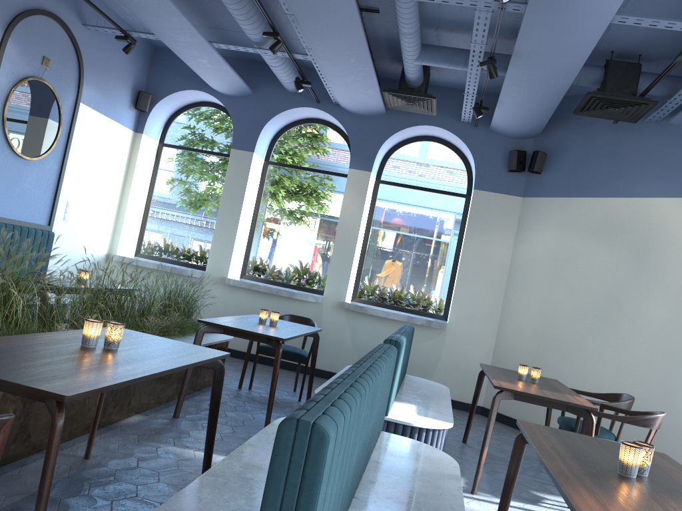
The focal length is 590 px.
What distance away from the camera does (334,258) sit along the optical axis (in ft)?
24.7

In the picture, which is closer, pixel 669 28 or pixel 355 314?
pixel 669 28

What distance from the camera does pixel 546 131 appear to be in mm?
7092

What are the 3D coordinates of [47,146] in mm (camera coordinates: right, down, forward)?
(-3194, -1193, 6429)

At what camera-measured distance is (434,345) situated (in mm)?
7241

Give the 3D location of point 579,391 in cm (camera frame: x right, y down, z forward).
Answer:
(212, 121, 525)

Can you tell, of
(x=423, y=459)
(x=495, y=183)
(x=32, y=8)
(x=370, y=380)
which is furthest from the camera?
(x=495, y=183)

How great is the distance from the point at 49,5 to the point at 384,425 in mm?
5417

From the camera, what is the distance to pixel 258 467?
2.41 metres

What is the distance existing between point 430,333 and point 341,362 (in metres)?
1.17

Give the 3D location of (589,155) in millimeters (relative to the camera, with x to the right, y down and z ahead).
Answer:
(2764, -1114, 6562)

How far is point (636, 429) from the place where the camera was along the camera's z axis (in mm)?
5614

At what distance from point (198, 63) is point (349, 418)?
607cm

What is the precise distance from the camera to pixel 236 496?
2.07m

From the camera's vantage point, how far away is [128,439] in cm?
376

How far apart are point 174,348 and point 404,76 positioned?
4797 mm

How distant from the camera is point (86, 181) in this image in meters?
7.23

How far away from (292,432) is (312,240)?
682 cm

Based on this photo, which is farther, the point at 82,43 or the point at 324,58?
the point at 82,43

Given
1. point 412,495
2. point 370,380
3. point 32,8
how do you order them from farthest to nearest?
point 32,8 → point 412,495 → point 370,380

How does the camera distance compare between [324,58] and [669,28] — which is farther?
[324,58]

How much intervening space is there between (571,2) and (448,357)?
4.39 meters

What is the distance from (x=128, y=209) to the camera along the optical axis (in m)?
8.10
